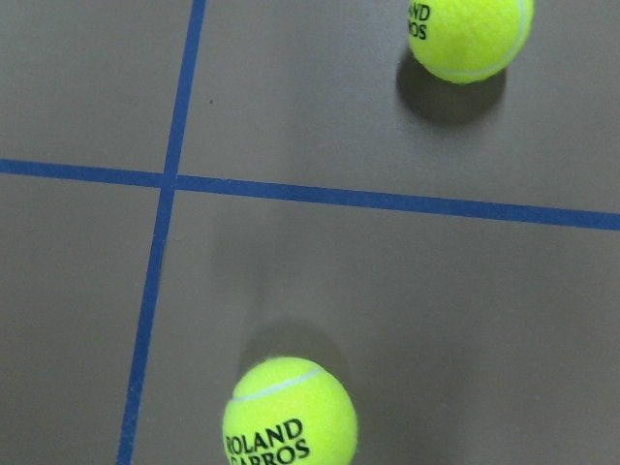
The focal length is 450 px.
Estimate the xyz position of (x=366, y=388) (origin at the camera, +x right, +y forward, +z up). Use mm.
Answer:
(34, 269, -95)

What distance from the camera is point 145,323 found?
0.290 m

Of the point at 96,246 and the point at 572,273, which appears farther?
the point at 96,246

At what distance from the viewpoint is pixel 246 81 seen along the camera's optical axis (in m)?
0.304

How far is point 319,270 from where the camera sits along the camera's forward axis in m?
0.282

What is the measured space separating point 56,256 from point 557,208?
12.80 inches

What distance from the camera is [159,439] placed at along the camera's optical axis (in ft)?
0.916

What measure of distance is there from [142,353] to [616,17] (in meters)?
0.369

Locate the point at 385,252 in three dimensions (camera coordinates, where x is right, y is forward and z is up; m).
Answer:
(0.047, 0.279, -0.013)

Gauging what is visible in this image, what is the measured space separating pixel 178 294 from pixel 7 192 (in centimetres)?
14.8

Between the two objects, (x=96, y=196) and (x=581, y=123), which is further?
(x=96, y=196)

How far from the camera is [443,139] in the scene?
0.283 m

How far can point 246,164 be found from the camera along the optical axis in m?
0.297

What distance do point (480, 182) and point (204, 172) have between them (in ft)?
0.582

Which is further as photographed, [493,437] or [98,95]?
[98,95]

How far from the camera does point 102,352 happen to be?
0.291 metres

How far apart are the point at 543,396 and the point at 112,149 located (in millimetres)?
316

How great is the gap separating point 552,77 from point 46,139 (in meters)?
0.343

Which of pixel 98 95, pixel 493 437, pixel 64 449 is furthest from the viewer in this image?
pixel 98 95

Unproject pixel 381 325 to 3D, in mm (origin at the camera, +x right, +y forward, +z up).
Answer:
(43, 273, -58)

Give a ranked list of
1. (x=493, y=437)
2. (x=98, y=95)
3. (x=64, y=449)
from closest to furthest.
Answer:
1. (x=493, y=437)
2. (x=64, y=449)
3. (x=98, y=95)

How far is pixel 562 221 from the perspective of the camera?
0.269m

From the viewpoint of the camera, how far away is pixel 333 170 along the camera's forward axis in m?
0.289
